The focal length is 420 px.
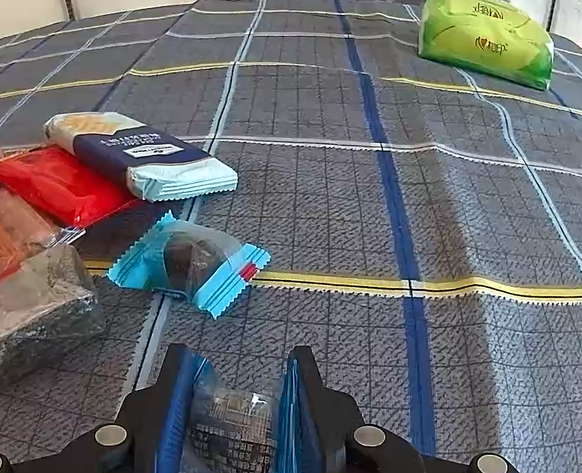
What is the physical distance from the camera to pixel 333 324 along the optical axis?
161mm

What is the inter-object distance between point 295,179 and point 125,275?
0.347 feet

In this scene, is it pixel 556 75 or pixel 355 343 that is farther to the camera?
pixel 556 75

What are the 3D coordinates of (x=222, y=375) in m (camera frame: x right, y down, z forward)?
(-0.024, 0.051, 0.144)

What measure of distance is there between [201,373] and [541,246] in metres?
0.18

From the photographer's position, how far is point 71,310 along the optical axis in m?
0.14

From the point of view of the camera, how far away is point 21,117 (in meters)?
0.30

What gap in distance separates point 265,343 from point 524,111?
0.29 m

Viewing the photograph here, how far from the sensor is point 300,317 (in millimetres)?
163

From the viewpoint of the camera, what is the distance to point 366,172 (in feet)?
0.76

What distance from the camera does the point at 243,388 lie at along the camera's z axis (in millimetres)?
141

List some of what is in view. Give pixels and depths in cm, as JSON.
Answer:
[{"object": "dark cake", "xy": [236, 436], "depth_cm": 9.7}, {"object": "grey block", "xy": [27, 315], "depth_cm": 12.7}, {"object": "red packet", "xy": [61, 187], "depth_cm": 17.8}, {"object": "plaid tablecloth", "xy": [504, 231], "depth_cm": 19.9}, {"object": "twin blue packet", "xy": [192, 268], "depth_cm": 15.1}, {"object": "green pack", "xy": [484, 48], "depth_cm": 32.9}]

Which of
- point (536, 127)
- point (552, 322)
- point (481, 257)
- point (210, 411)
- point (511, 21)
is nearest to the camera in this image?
point (210, 411)

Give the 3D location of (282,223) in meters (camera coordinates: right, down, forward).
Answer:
(-0.004, -0.006, 0.201)

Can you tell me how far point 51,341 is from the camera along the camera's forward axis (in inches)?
5.38

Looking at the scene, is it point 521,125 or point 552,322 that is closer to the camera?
point 552,322

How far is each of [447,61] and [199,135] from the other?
251mm

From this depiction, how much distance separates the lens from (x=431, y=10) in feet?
1.10
